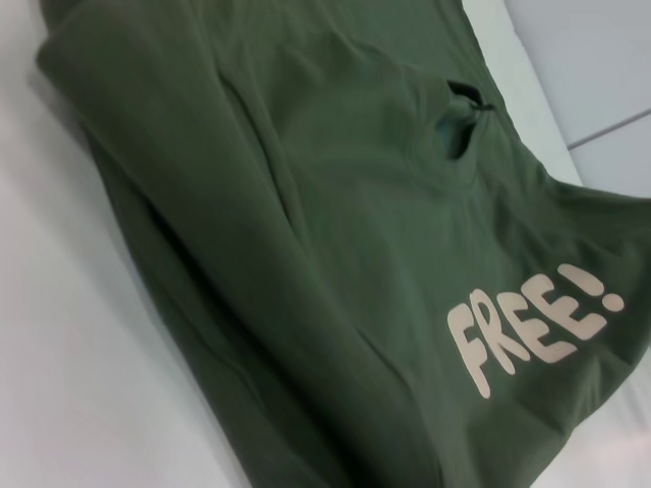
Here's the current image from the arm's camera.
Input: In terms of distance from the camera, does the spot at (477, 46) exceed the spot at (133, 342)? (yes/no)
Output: Yes
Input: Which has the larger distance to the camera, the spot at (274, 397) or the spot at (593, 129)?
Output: spot at (593, 129)
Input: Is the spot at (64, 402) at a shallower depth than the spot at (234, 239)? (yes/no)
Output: Yes
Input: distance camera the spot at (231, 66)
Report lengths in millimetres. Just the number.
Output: 229
